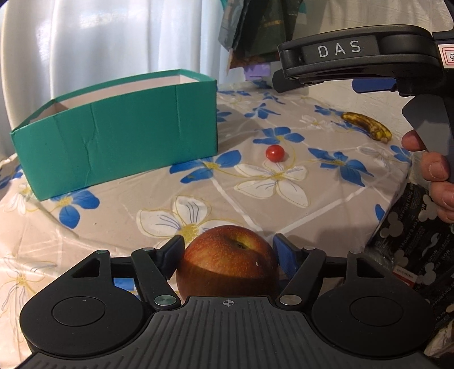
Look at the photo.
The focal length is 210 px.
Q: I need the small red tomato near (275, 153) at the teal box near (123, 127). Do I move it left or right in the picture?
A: Left.
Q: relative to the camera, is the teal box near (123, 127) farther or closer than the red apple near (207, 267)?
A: Farther.
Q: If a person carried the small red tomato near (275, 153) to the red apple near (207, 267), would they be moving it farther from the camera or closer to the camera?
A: Closer.
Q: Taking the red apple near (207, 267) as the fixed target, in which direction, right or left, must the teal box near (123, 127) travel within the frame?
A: Right.
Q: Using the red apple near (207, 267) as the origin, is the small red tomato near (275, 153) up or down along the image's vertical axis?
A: Up.
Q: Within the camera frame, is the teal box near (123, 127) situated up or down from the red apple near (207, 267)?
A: Up.
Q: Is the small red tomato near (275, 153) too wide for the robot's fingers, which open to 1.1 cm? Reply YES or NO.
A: YES.
